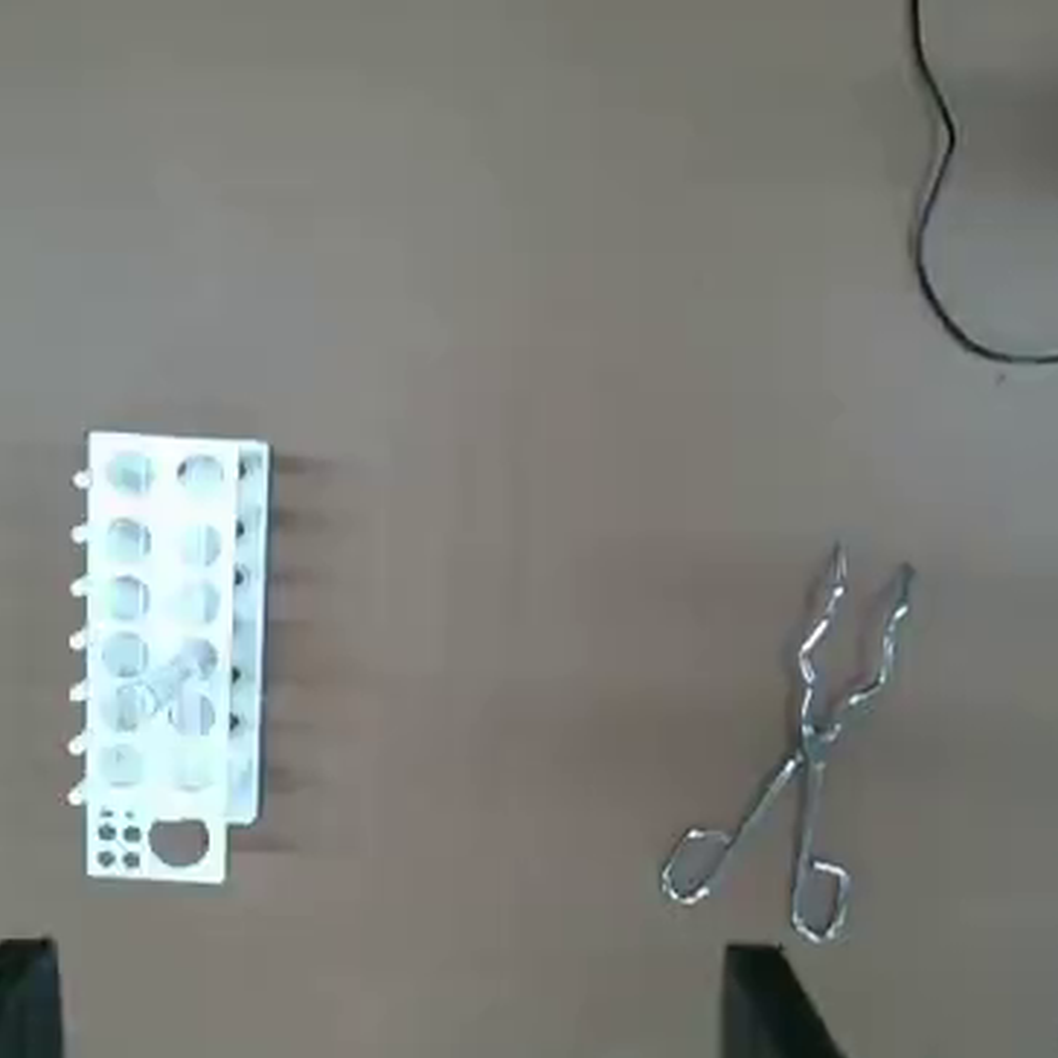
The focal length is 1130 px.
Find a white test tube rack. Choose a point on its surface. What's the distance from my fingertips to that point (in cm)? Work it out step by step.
Where the fingertips would meet: at (398, 960), depth ≈ 15.6 cm
White test tube rack: at (172, 655), depth ≈ 54.9 cm
Forward = object depth - fingertip depth = 54.9 - 15.6 = 39.3 cm
Right of the fingertips ≈ -13.1 cm
Down from the fingertips ≈ -2.1 cm
Distance = √(forward² + right² + down²) = √(39.3² + (-13.1)² + (-2.1)²) = 41.5 cm
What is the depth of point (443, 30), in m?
0.602
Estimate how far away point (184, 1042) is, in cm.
68.2
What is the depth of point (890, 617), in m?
0.646
